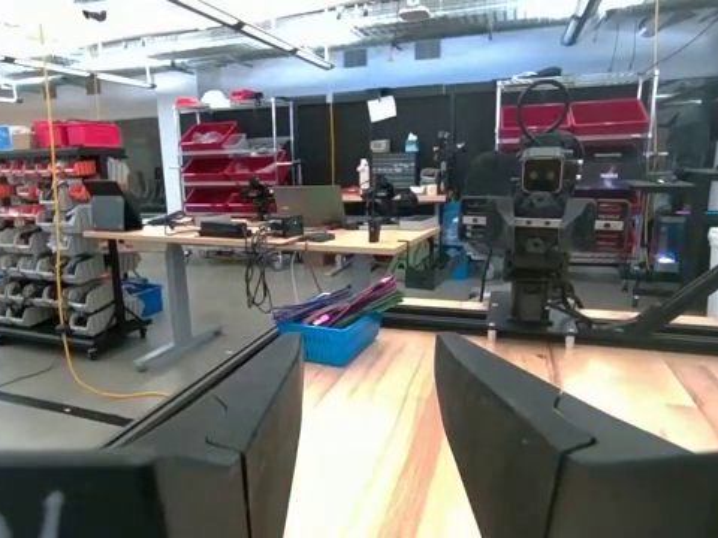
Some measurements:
Question: What's the camera's distance to the spot at pixel [150, 218] (centimetres)? Leave out the unit.
Answer: 275

Question: Camera-to-spot at pixel [192, 271] range (centimetres)? Leave out the unit.
Answer: 469

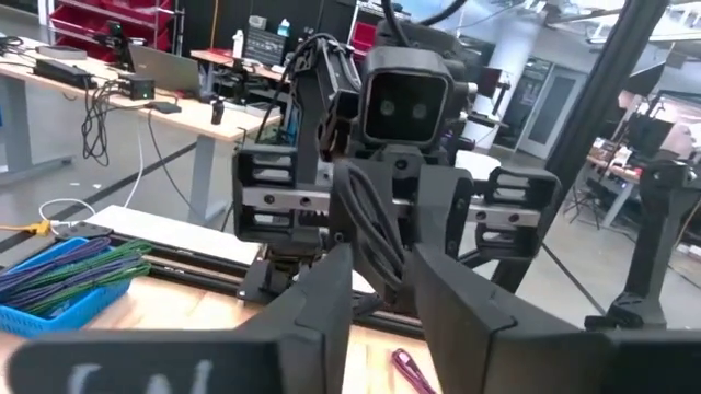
Question: What's the camera's distance to the spot at pixel [33, 323] (centimetres)? Leave out the unit.
Answer: 41

Question: Camera-to-spot at pixel [513, 113] range (centimetres)? Leave out the unit.
Answer: 488

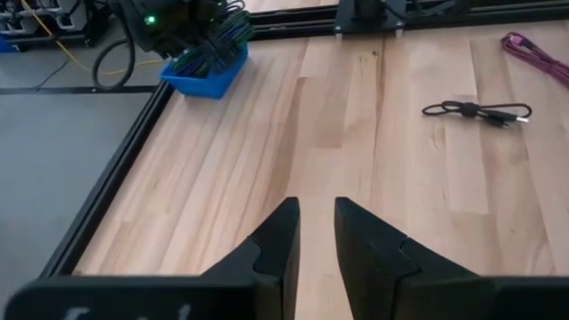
Question: What's the camera's distance to the spot at pixel [395, 315] (centimetres)? Leave out the unit.
Answer: 6

Question: Camera-to-spot at pixel [184, 188] range (centimetres)? Leave out the unit.
Answer: 49

